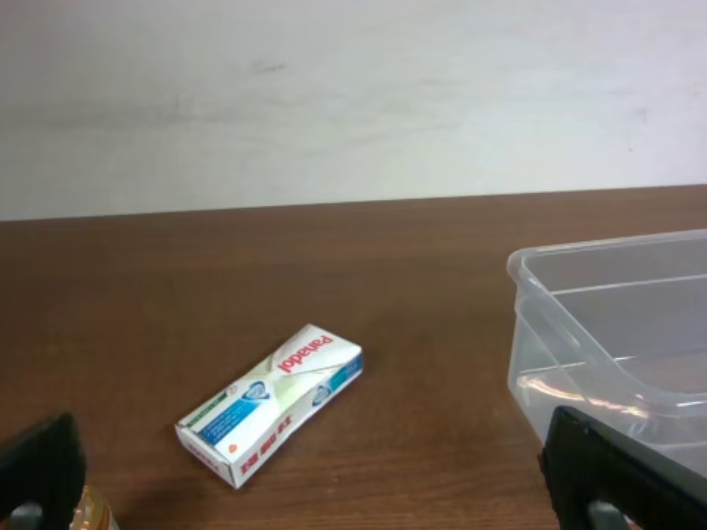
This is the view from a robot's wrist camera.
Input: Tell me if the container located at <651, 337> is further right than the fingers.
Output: Yes
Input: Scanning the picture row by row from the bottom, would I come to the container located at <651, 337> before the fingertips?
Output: No
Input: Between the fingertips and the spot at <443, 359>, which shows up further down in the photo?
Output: The fingertips
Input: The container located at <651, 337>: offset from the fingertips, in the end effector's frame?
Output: 0.239 m to the right, 0.123 m down and 0.212 m forward
